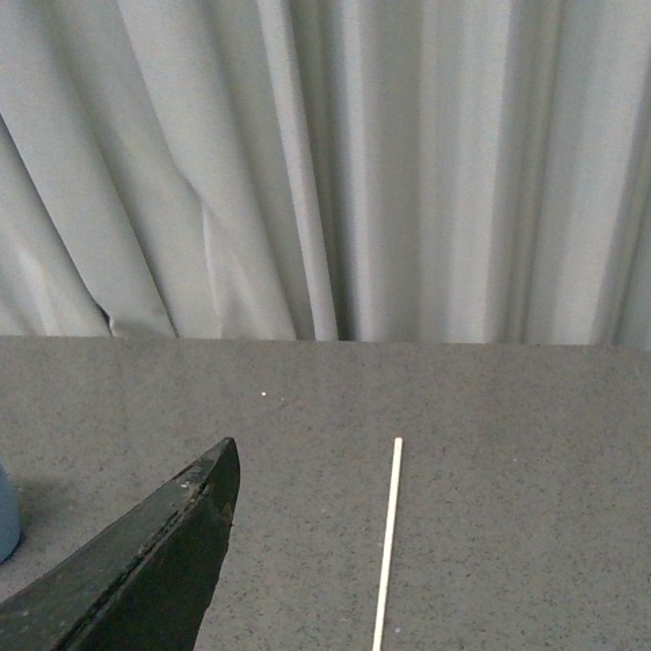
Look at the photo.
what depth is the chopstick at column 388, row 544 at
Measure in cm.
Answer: 42.0 centimetres
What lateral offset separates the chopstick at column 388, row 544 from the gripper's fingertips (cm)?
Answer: 2.3 centimetres left
